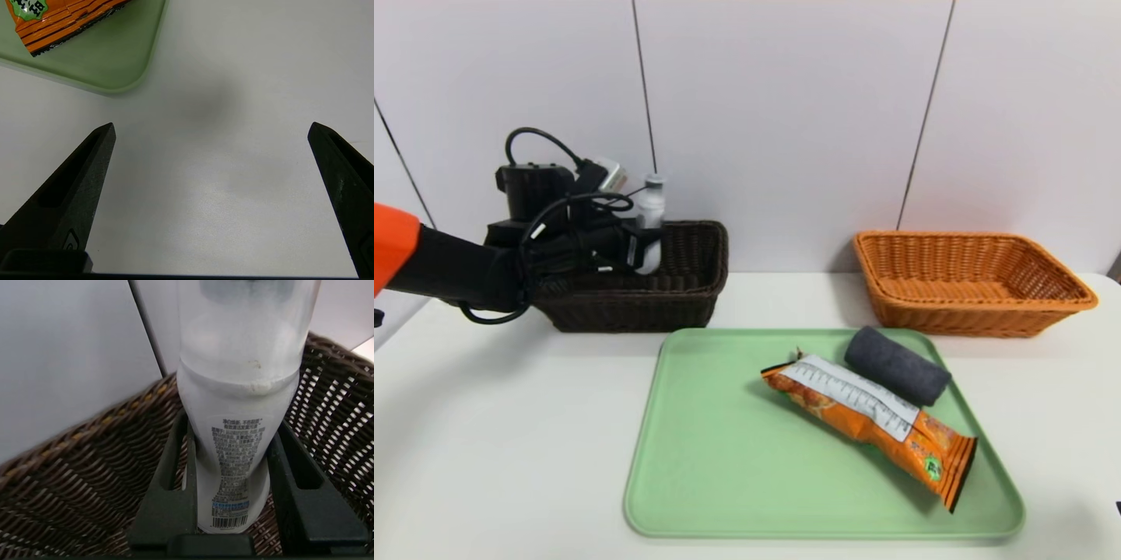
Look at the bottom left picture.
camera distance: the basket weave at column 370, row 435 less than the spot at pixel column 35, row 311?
No.
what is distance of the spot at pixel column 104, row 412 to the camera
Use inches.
Close to 6.6 inches.
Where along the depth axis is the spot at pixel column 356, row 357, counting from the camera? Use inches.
It's 6.3 inches away.
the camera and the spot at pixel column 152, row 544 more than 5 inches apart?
No.
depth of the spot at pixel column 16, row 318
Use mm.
About 121 millimeters from the camera.
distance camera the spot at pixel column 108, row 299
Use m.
Its depth is about 0.134 meters.
